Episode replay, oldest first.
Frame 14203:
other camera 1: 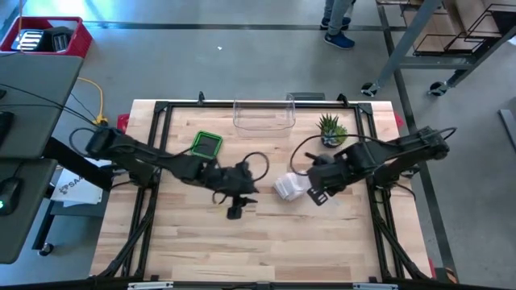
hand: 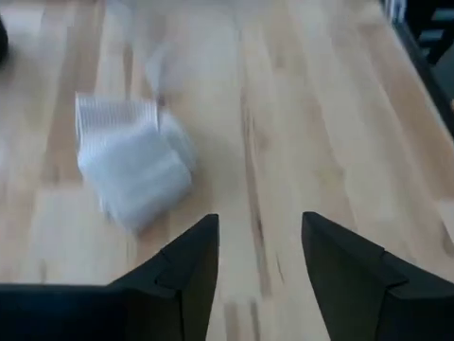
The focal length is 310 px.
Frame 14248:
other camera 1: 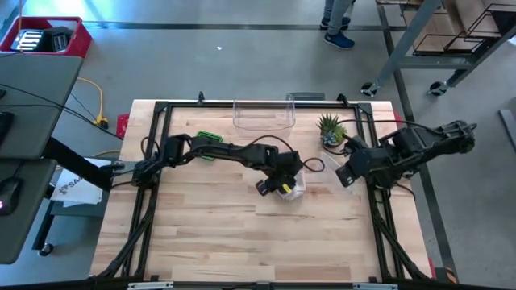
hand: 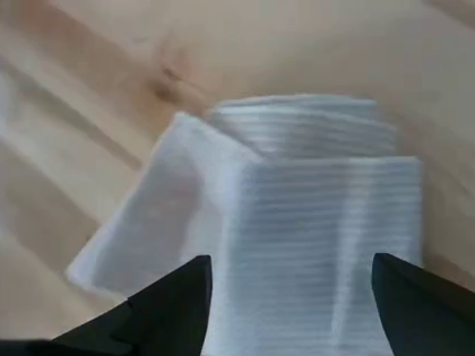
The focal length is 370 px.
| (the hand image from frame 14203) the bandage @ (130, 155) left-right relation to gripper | Left. |
